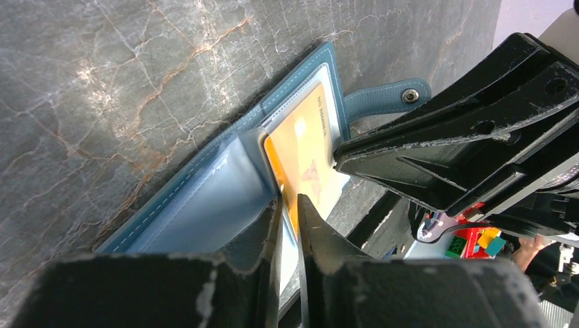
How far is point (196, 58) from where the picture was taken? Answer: Point (196, 58) sits about 10.7 centimeters away.
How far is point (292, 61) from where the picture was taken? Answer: Point (292, 61) sits about 14.6 centimeters away.
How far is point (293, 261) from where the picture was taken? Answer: Point (293, 261) sits about 17.4 centimeters away.
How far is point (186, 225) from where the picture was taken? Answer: Point (186, 225) sits about 11.4 centimeters away.
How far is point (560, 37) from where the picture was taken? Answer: Point (560, 37) sits about 15.1 centimeters away.
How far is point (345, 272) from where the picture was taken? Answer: Point (345, 272) sits about 3.4 centimeters away.
